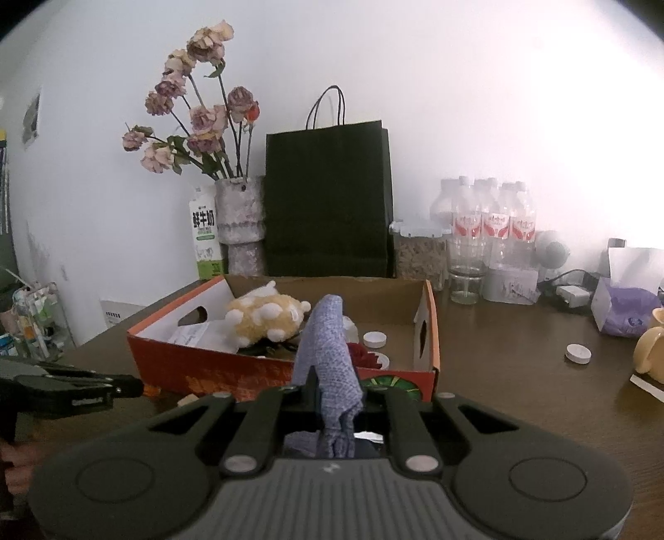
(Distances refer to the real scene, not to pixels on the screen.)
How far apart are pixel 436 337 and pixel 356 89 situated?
593mm

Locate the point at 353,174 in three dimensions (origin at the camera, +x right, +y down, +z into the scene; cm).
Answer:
(3.9, -23.4, 54.2)

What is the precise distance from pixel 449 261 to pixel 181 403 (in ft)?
1.636

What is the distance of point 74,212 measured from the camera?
1013 millimetres

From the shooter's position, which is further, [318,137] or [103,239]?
[103,239]

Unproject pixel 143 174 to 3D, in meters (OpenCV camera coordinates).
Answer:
(-0.625, -0.415, 0.822)

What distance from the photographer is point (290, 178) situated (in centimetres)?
58.7

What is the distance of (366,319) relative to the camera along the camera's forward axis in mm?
465

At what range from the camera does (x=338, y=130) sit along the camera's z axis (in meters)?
0.530

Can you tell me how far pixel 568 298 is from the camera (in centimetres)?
47.0

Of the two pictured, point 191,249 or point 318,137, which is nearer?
point 318,137

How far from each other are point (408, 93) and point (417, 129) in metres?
0.088

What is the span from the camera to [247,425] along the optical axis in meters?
0.071

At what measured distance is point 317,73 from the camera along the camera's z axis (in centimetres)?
58.1

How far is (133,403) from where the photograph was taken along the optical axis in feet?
0.955

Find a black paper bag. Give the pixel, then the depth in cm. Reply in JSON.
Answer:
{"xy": [328, 199], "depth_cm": 57.7}

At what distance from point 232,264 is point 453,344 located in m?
0.528

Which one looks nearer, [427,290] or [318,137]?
[427,290]

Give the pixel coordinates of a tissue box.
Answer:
[627,307]

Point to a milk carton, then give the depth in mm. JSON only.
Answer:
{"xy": [206, 236], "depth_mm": 710}

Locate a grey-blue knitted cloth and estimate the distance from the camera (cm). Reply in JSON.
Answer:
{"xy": [328, 357], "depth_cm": 11.0}
